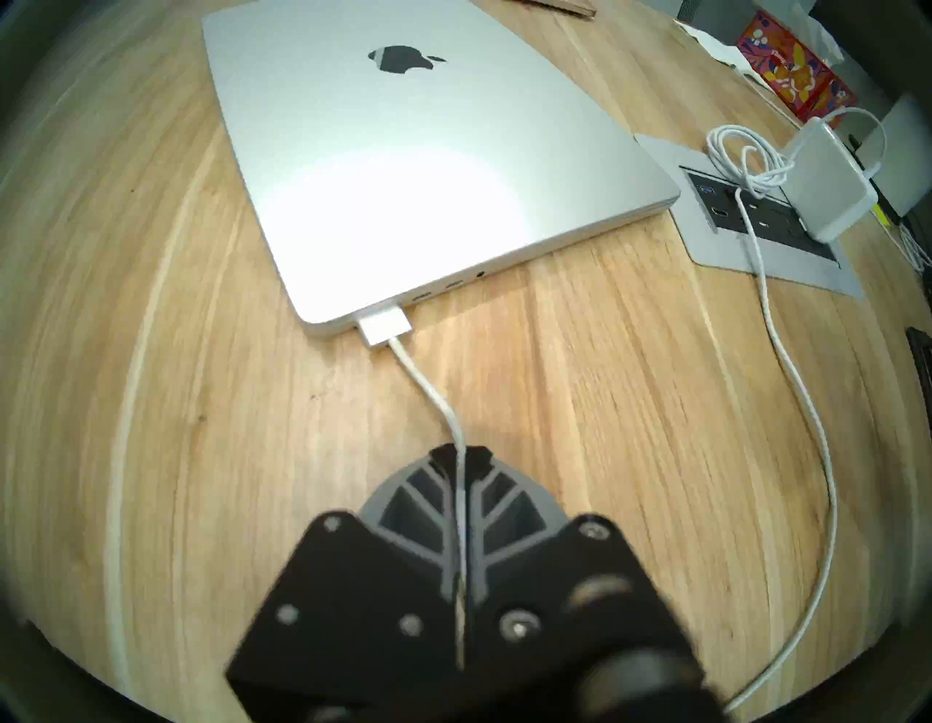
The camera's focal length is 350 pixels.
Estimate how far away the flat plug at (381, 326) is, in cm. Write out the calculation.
Actual span ≈ 1.8 cm
Edge pixels: (361, 335), (406, 317)
Span in the image = √((406 - 361)² + (335 - 317)²) = 48 px
Distance from the camera = focal length × actual span / span in the image = 350 × 1.8 / 48 = 13.1 cm
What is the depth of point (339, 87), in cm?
17.2
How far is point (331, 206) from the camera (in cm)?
14.1
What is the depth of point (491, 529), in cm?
8.2
